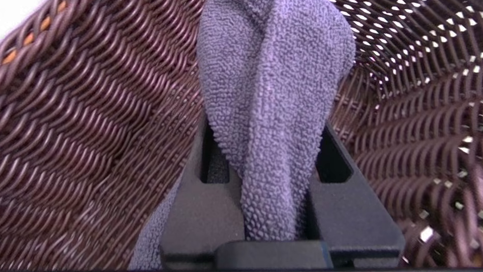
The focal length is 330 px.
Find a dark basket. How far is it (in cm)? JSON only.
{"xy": [48, 146], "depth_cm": 16.2}
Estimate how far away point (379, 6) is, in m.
0.19
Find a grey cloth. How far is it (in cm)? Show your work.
Location: (276, 42)
Edges: (200, 83), (325, 120)
Apparent size = √((325 − 200)² + (120 − 83)²) = 130 px
Actual size ≈ 3.6 cm
Depth = focal length × actual size ÷ apparent size = 330 × 3.6 ÷ 130 = 9.1 cm
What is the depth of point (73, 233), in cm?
19.2
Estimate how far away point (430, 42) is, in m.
0.18
